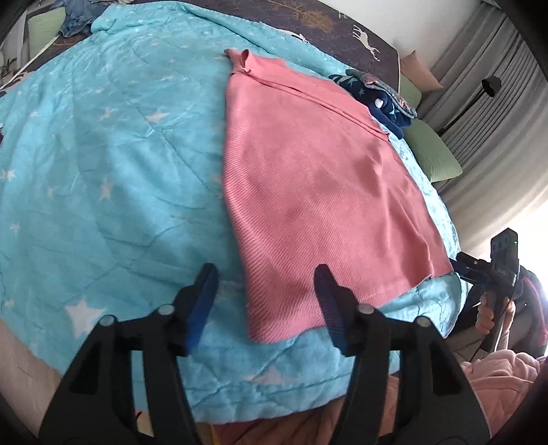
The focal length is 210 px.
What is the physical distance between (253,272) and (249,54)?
35.5cm

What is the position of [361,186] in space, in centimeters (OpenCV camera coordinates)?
(10.0, -3.3, 20.5)

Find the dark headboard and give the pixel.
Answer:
[329,21]

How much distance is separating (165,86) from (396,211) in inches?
12.89

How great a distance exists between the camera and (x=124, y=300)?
9.0 cm

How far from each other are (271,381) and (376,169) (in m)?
0.26

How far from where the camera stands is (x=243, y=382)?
0.09 metres

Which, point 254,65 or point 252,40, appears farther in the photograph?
point 252,40

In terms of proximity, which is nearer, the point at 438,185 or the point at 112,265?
the point at 112,265

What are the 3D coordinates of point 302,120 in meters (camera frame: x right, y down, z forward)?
(0.047, -0.123, 0.245)

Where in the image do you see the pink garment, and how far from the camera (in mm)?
[318, 191], 175 mm

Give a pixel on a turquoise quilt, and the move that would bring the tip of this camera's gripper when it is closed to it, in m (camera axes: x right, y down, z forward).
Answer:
[113,164], offset (-0.119, -0.077, 0.001)

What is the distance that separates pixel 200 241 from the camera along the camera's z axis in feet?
0.40

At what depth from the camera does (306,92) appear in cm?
31.7

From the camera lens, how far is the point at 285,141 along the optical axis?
20.1 cm

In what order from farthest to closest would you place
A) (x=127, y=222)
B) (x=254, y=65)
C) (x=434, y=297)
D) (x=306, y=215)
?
1. (x=254, y=65)
2. (x=434, y=297)
3. (x=306, y=215)
4. (x=127, y=222)

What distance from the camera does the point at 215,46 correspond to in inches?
14.66

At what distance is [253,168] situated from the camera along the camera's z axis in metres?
0.16

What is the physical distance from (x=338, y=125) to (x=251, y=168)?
20.8 centimetres

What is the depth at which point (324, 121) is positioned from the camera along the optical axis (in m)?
0.28
